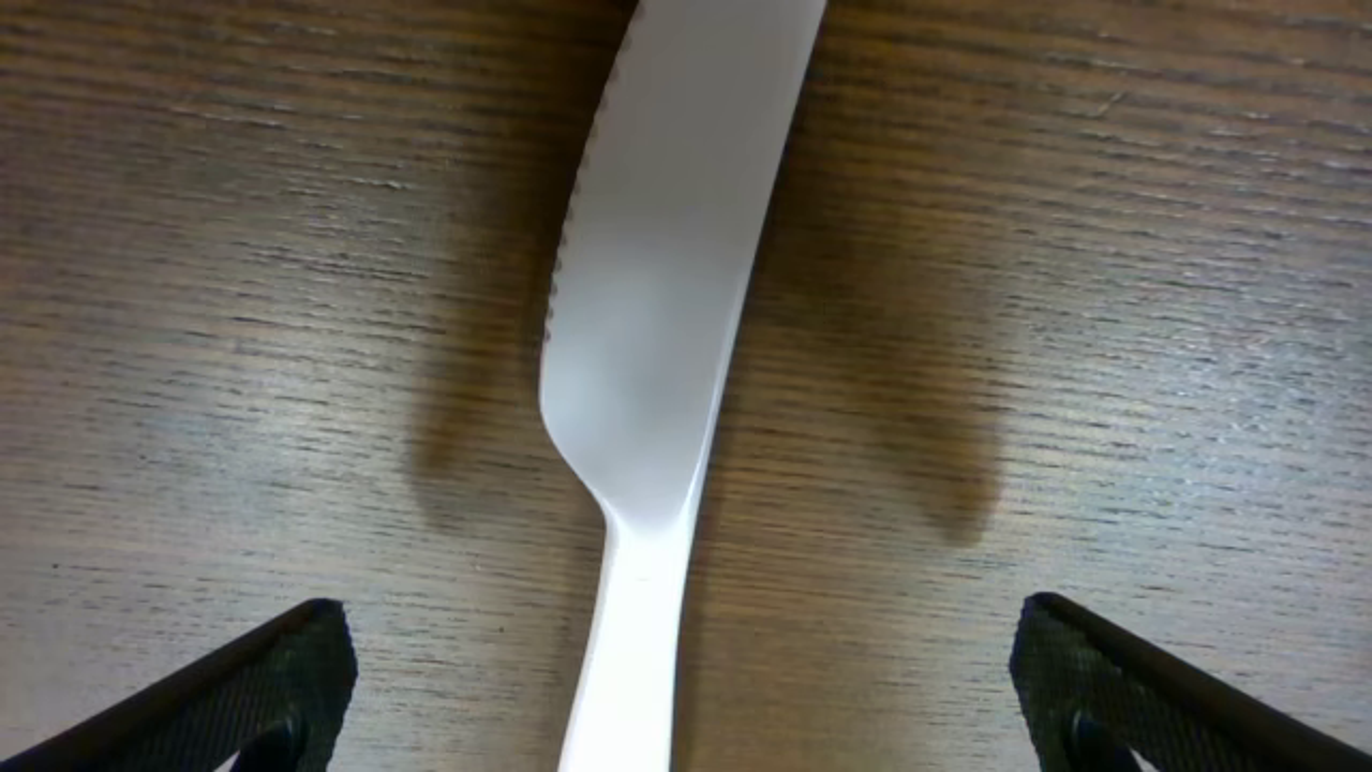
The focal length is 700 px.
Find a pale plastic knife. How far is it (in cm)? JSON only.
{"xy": [697, 104], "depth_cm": 6.9}
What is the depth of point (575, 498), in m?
0.101
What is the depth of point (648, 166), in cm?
7.2
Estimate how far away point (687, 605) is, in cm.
11.2
